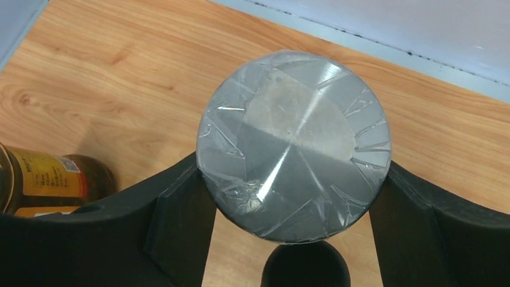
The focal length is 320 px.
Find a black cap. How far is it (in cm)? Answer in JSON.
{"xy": [304, 269], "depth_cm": 14.4}
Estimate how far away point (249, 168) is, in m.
0.107
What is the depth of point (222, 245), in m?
0.244
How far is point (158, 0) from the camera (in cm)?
30.6
